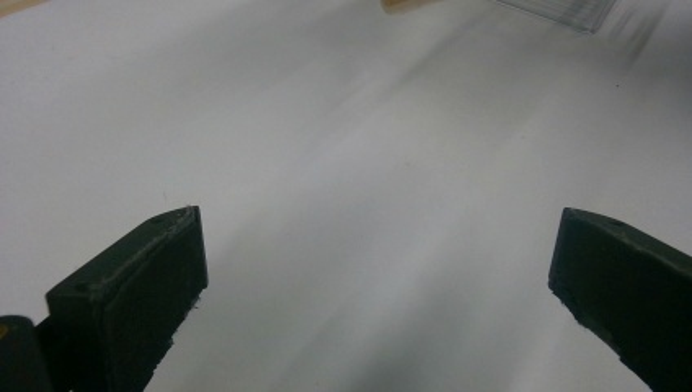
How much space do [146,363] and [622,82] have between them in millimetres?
310

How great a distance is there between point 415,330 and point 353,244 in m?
0.046

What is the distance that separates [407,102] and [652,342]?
0.183 metres

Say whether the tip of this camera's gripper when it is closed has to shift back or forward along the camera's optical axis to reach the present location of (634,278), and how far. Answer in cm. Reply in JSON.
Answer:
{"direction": "back", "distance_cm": 4.4}

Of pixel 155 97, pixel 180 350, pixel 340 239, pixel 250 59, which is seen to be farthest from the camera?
pixel 250 59

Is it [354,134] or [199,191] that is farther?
[354,134]

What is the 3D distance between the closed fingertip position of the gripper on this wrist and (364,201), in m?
0.067

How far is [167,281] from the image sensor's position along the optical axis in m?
0.072

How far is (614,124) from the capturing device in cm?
21.9

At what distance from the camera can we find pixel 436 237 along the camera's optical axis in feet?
0.555

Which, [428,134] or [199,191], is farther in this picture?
[428,134]

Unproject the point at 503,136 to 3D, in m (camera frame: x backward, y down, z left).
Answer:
(-0.210, -0.036, -0.094)

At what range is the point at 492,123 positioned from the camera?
0.217 meters

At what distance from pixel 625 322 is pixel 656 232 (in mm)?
141

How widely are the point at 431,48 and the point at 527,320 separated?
200 mm

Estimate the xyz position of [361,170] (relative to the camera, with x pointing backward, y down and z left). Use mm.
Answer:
(-192, -14, -8)

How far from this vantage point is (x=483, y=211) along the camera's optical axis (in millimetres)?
179

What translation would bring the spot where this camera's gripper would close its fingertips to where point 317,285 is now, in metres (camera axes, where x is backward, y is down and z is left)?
(-0.041, 0.031, 0.022)

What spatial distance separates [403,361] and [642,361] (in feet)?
0.274

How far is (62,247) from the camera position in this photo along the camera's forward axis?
162 millimetres

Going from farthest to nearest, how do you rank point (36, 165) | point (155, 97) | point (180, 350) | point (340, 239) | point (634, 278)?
1. point (155, 97)
2. point (36, 165)
3. point (340, 239)
4. point (180, 350)
5. point (634, 278)

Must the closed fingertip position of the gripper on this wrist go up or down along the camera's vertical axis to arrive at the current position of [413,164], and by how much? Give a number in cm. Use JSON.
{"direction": "up", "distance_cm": 2.5}

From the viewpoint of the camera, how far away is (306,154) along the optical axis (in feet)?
0.650

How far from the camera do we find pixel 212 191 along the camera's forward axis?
0.596 feet

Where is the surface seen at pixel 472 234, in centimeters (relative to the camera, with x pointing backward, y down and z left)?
(-17.1, 1.8, -6.1)

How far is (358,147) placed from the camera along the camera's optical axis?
202 millimetres

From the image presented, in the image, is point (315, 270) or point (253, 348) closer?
point (253, 348)
